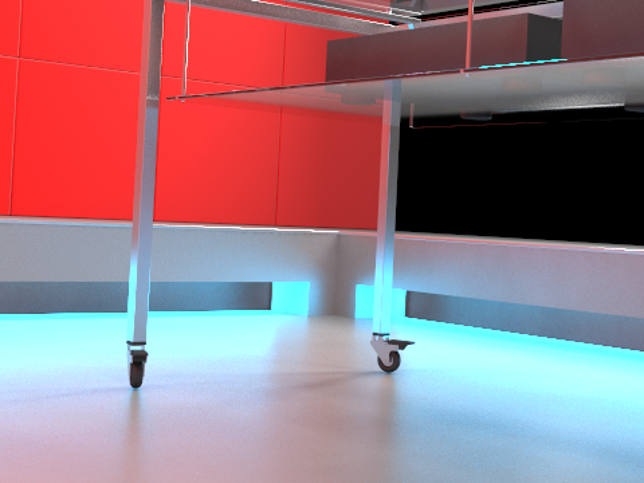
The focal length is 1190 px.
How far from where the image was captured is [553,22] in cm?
153

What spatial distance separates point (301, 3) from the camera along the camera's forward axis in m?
2.09

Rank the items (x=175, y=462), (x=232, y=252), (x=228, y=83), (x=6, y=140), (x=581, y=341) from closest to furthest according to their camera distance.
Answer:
1. (x=175, y=462)
2. (x=581, y=341)
3. (x=232, y=252)
4. (x=6, y=140)
5. (x=228, y=83)

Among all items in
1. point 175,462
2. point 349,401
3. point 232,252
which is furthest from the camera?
point 232,252

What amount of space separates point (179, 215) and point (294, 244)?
806 millimetres

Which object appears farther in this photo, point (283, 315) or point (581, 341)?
point (283, 315)

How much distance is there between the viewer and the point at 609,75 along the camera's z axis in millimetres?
1337

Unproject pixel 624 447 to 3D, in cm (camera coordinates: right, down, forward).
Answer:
(42, 28, 162)

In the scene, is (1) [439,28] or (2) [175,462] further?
(1) [439,28]

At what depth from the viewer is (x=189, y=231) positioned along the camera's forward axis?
3.29m

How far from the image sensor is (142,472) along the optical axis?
1.37 m

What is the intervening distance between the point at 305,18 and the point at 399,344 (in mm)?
645

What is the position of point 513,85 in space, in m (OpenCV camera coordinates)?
(0.24, -0.20, 1.48)

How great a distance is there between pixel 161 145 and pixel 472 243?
4.68 ft

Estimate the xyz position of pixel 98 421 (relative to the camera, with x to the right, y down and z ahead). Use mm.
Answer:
(-307, 248, 1684)

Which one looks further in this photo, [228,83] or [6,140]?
[228,83]

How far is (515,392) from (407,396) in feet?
0.73

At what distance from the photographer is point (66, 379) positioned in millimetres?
2082

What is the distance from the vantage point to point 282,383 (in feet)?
6.98

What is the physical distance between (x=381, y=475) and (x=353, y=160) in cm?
328

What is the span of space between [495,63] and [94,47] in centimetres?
264

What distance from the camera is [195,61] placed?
13.8 feet

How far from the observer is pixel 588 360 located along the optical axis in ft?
8.75
